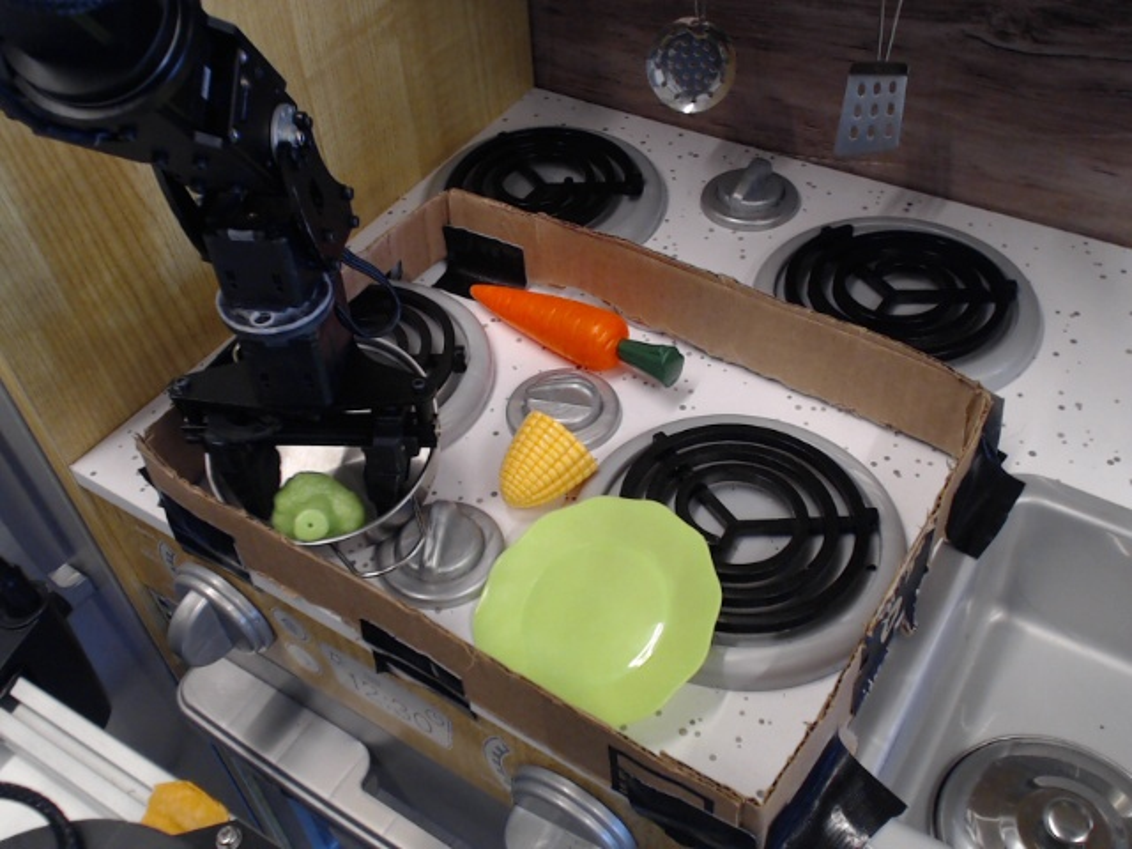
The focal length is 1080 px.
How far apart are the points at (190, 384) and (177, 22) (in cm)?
19.1
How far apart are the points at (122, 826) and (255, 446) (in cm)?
18.8
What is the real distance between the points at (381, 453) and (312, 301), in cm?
6.9
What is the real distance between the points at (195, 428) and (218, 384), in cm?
2.3
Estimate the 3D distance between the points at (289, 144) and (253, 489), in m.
0.162
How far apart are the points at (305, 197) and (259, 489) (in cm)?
14.7
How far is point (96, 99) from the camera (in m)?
0.247
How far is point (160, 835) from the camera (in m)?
0.267
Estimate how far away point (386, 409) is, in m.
0.415
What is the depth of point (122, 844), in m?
0.266
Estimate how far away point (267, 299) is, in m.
0.364
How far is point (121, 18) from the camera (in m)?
0.234
